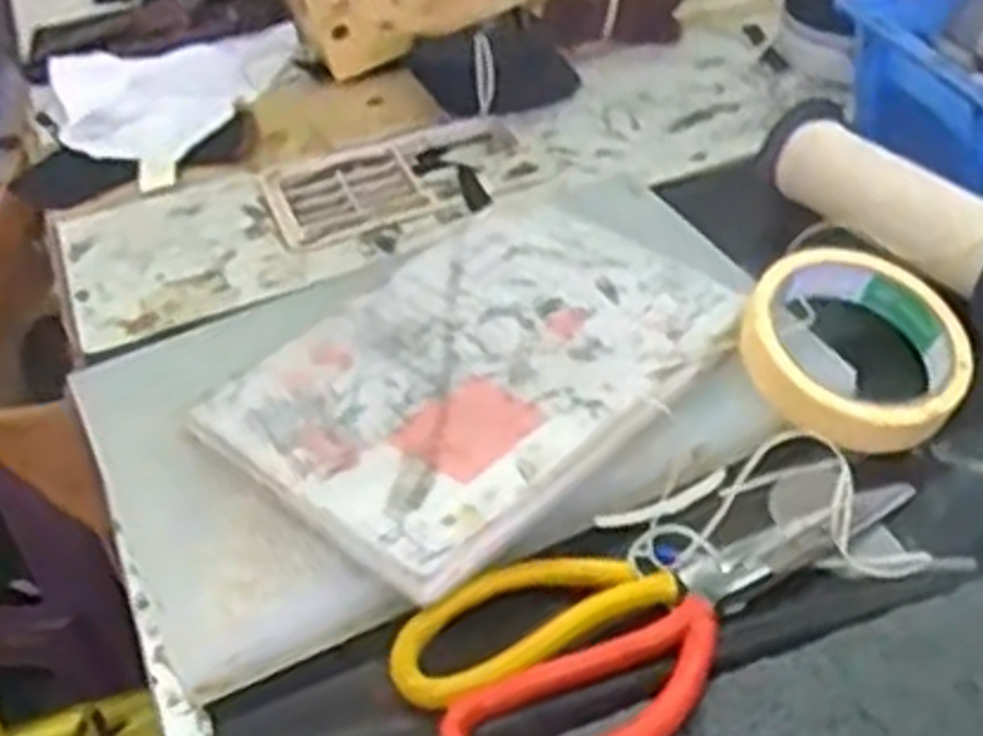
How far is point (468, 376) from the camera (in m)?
0.55
